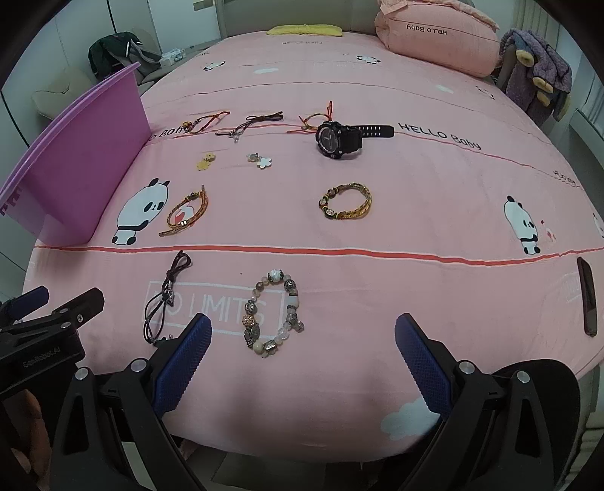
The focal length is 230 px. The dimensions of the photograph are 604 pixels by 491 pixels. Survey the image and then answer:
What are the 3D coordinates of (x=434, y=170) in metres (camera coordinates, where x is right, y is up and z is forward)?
(0.196, 0.131, 0.292)

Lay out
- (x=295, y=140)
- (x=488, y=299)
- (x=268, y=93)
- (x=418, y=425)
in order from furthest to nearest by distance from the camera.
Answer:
(x=268, y=93) > (x=295, y=140) > (x=488, y=299) > (x=418, y=425)

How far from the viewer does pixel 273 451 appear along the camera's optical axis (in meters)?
0.15

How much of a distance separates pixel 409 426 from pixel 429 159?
14.12 inches

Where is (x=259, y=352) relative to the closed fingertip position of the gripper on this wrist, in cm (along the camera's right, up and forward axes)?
(-4.0, -4.5, 5.7)

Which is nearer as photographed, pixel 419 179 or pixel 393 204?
pixel 393 204

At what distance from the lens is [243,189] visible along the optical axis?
0.27 metres

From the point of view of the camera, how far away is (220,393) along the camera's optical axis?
0.563 ft

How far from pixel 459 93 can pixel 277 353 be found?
92.3 cm

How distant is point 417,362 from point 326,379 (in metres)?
0.11

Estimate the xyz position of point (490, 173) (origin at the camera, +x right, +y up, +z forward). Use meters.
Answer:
(0.341, 0.154, 0.301)

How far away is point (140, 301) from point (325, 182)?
0.855ft

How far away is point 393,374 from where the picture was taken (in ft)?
0.58

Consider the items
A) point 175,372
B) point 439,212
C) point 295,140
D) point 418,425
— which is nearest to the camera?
point 175,372

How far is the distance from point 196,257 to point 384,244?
19.9 cm

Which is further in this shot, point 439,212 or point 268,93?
point 268,93

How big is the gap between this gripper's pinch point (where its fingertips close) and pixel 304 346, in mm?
73

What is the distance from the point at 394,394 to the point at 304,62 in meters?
0.87

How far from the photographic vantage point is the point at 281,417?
163mm

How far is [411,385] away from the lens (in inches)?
6.68

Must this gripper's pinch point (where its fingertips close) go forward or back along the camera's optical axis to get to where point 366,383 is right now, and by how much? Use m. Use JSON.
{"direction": "forward", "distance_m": 0.045}

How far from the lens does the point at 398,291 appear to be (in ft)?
0.68

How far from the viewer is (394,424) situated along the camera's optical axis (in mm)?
154

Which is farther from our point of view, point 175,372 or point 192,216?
point 192,216

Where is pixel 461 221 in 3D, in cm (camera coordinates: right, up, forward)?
(20.3, 4.7, 24.6)

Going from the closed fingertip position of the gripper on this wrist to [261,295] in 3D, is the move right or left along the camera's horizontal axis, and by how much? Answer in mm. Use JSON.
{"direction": "left", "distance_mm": 40}

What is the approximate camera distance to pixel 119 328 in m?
0.19
